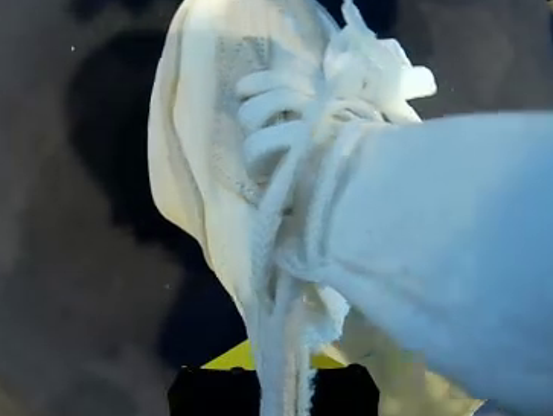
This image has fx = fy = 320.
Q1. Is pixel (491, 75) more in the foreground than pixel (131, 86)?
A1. nope

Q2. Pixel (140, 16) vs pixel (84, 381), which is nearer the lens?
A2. pixel (140, 16)

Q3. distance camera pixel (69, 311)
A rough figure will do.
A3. 8 in

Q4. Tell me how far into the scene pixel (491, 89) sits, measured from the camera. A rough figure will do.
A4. 9 in

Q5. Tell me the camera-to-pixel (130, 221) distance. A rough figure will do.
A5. 8 in

